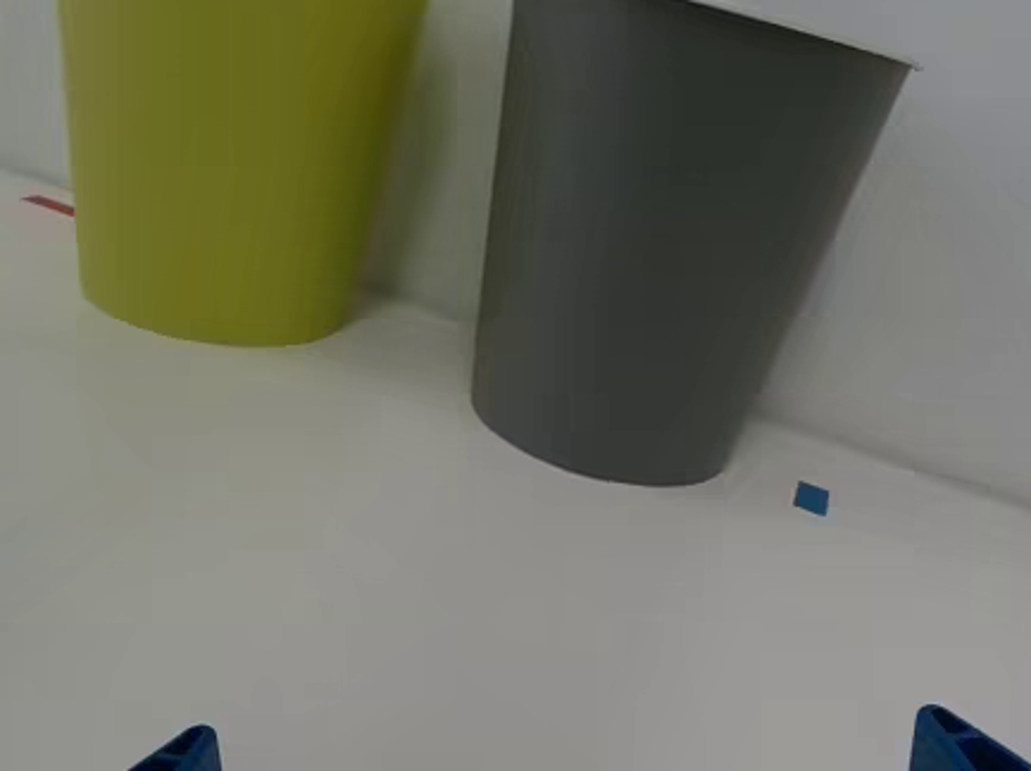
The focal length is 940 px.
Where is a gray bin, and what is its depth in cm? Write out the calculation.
Pixel: (655, 210)
Endpoints: (586, 474), (715, 6)
Span in pixels = √((715 − 586)² + (474 − 6)²) = 485 px
True span ≈ 22.8 cm
Depth = focal length × true span / span in pixels = 940 × 22.8 / 485 = 44.2 cm
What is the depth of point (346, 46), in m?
0.465
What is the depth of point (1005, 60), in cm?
52.0
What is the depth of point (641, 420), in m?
0.478
